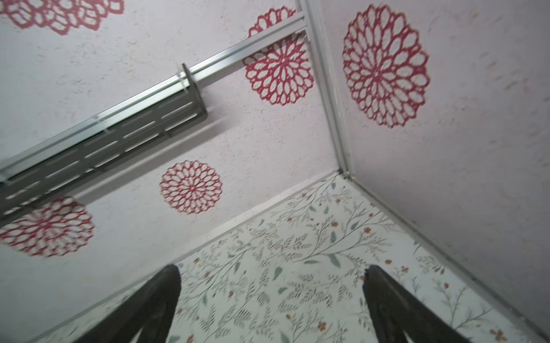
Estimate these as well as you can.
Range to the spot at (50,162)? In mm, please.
389 mm from the camera.
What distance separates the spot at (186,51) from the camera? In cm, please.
Looks like 42.6 cm.
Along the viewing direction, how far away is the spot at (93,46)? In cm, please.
Estimated at 38.5 cm.
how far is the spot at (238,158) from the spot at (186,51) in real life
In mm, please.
My estimate is 272 mm.
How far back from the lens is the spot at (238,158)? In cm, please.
56.4 cm or so.
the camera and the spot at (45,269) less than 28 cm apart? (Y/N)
N
